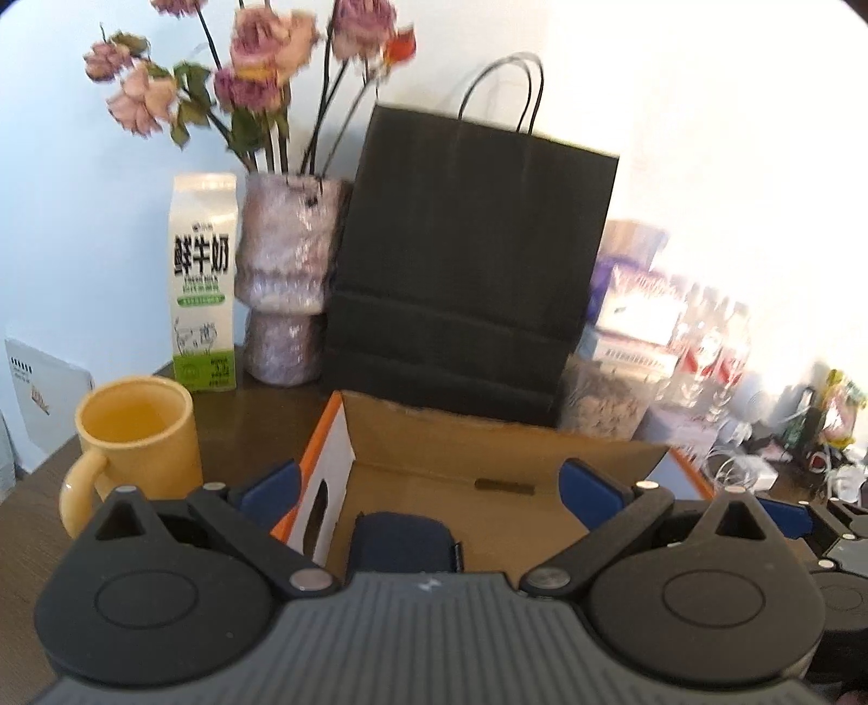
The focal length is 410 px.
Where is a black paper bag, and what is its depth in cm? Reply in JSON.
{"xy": [467, 271], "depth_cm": 39.5}
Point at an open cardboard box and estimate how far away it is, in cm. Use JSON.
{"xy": [505, 456], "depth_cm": 35.2}
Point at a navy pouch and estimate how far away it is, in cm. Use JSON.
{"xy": [402, 543], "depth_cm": 24.7}
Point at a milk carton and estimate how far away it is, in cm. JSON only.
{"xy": [204, 282], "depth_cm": 35.9}
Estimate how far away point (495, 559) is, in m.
0.282
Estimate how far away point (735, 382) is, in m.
0.481
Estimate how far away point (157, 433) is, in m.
0.276
